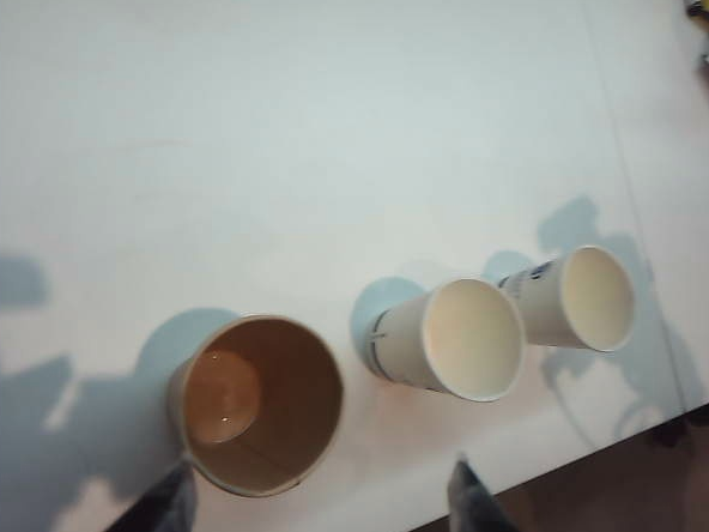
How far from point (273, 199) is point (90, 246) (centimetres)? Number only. 11.1
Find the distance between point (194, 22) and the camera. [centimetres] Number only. 35.5
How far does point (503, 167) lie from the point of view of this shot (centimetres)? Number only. 46.7
